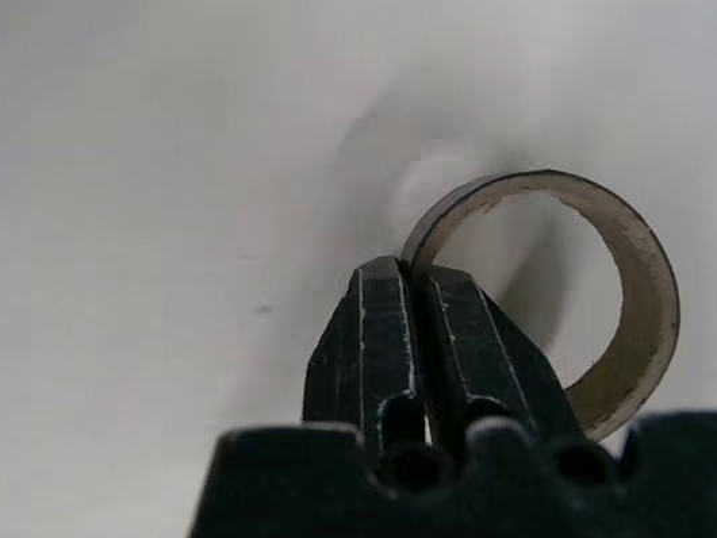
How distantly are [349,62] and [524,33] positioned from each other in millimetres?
41

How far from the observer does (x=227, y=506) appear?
5.3cm

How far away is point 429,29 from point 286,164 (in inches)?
1.72

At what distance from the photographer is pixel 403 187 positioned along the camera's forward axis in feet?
0.363

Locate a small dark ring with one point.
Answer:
(628,283)

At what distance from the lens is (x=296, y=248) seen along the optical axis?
110 millimetres

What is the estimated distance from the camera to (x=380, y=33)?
11.3 cm

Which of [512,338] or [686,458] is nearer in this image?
[686,458]

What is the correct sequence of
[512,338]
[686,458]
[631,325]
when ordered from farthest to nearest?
[631,325] → [512,338] → [686,458]

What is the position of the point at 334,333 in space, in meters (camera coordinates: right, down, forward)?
(-0.004, 0.011, 0.094)

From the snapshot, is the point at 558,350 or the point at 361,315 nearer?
the point at 361,315

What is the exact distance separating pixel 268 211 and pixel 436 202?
0.113 feet

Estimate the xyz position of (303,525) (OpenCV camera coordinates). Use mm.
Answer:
(-5, 25, 51)

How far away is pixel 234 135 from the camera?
4.19 inches

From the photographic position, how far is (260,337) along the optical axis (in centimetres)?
10.3

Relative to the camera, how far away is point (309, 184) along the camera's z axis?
0.108 metres

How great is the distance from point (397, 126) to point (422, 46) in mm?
19

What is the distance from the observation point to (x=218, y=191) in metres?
0.106
